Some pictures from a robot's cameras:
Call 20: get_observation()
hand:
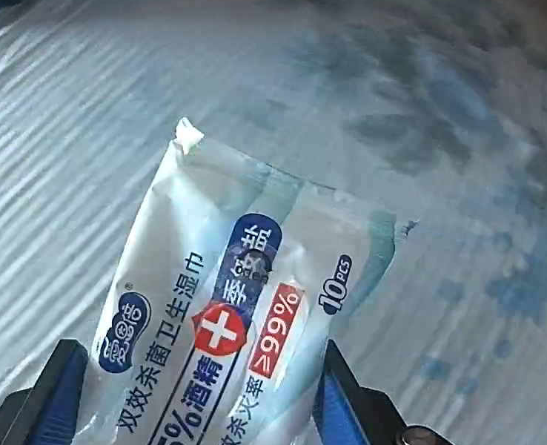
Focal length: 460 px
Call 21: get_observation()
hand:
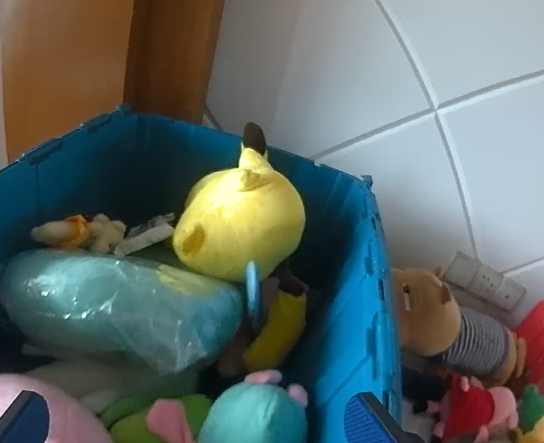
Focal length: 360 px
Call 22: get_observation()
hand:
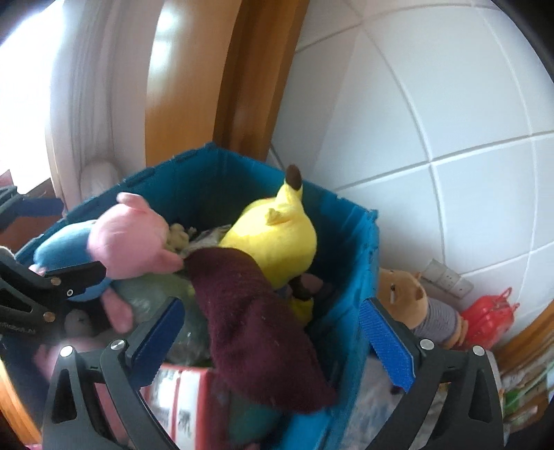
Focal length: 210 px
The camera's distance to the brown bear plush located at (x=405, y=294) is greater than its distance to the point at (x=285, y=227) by 17.6 cm.
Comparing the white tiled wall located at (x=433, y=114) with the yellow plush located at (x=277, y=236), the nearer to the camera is the yellow plush.
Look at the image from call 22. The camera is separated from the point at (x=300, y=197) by 40.7 cm.
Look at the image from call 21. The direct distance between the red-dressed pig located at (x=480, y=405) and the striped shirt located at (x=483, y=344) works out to 13.8 cm.
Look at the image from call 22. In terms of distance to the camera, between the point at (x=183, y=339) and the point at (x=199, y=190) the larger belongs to the point at (x=199, y=190).
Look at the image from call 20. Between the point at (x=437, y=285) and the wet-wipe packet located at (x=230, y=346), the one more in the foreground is the wet-wipe packet located at (x=230, y=346).
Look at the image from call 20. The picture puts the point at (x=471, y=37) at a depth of 30.0 cm.
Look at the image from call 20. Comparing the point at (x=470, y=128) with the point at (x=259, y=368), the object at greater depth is the point at (x=470, y=128).
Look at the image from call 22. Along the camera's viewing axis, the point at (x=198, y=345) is 18.4 cm out.
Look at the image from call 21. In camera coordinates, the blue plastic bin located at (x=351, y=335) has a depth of 29.1 cm.
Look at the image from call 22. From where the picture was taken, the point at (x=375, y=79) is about 37.4 cm away.
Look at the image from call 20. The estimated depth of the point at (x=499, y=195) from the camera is 24.4 cm.
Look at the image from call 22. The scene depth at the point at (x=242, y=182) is 46.9 cm.
